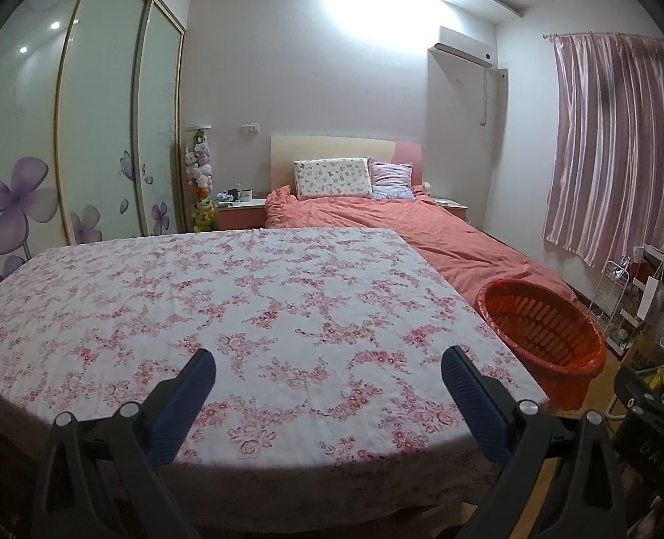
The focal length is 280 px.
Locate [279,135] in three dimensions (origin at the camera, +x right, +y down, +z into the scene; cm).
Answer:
(-47.3, -120.8, 224.4)

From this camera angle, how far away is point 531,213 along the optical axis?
2368 millimetres

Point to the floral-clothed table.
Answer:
(241, 298)

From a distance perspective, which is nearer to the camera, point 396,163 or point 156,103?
point 156,103

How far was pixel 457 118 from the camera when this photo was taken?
98.89 inches

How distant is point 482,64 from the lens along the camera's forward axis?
217.6cm

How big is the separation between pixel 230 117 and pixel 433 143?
206.3cm

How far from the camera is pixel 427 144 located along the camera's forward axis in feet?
8.490

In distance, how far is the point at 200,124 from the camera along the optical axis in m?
2.057

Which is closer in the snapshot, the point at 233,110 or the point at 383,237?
the point at 383,237

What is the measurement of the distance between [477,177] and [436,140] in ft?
2.454

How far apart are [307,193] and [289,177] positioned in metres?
0.295

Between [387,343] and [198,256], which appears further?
[198,256]

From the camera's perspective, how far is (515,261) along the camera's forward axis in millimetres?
1236

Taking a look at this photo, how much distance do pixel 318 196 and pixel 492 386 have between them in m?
2.259

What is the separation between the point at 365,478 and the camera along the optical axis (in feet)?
0.576

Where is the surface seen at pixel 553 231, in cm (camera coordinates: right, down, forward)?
(219.7, -39.5, 205.7)

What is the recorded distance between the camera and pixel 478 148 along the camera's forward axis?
270.5cm
